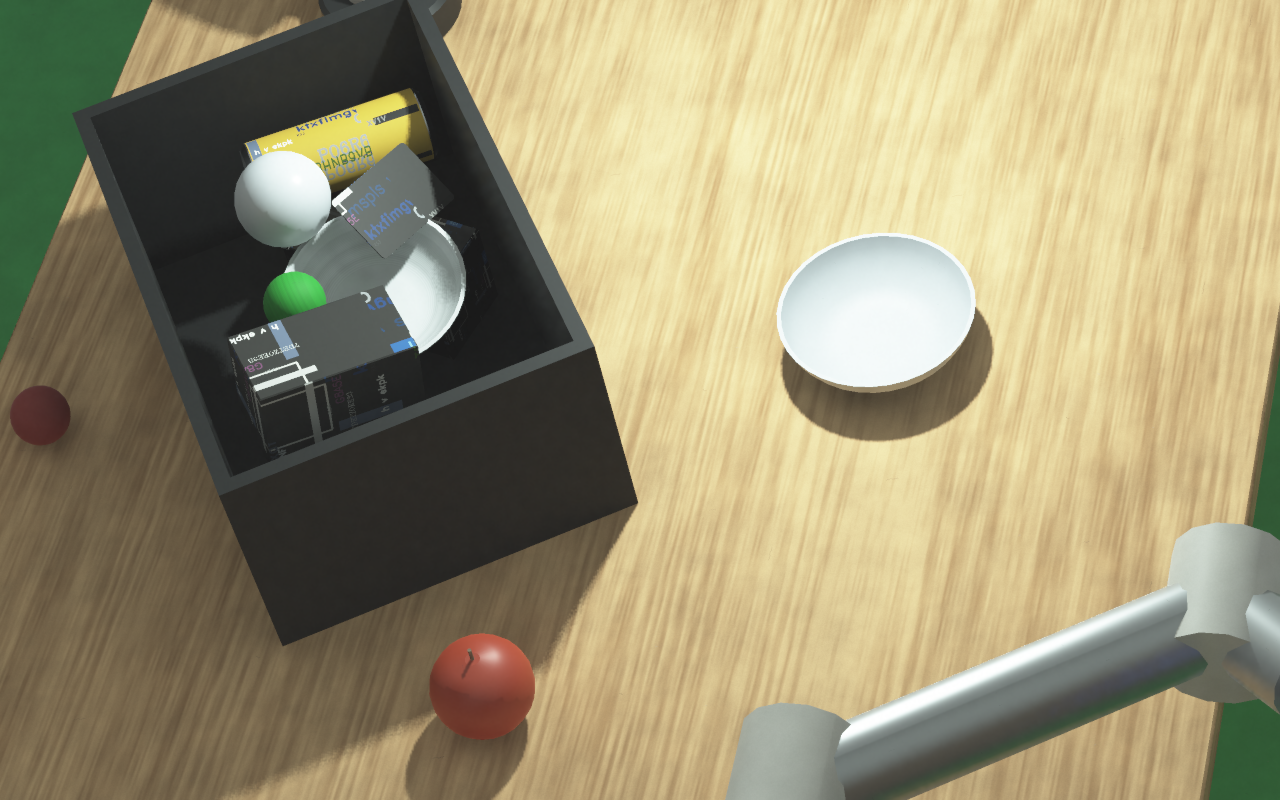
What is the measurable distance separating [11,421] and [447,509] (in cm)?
36.5

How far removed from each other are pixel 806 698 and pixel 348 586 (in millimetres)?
320

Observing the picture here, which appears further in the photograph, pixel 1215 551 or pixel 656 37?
pixel 656 37

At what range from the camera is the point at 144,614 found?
254.1 centimetres

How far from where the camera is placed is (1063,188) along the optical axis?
2.64 m

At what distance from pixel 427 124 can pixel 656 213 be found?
0.19 m

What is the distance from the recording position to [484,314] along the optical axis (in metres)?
2.65

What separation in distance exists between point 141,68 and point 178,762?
65.5 cm

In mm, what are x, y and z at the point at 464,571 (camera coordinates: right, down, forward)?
(-119, 116, 2516)

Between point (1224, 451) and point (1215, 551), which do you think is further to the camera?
point (1224, 451)

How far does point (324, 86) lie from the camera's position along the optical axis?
8.747ft

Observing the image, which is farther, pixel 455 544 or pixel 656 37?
pixel 656 37

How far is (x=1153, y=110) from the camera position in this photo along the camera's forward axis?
2.67m

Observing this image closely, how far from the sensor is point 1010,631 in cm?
241.2

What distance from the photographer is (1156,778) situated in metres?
2.33

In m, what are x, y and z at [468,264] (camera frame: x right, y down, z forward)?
(-0.121, -0.095, 2.611)

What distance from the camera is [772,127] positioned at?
107.33 inches
